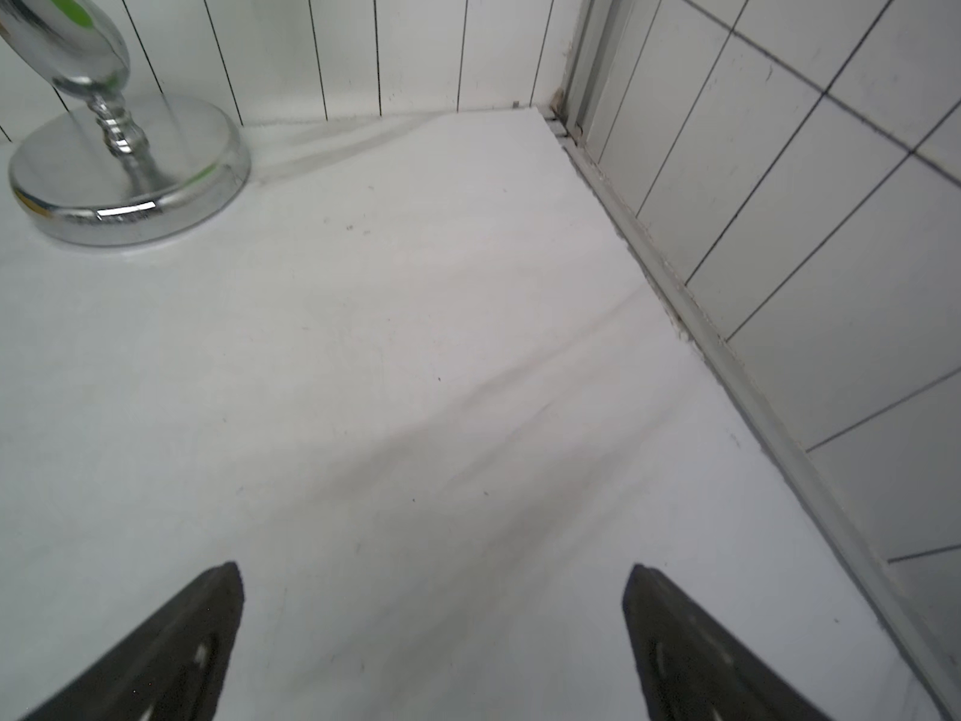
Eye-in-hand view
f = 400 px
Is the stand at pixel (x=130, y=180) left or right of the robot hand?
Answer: Left.
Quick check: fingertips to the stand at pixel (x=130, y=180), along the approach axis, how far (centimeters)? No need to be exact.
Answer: 22cm.
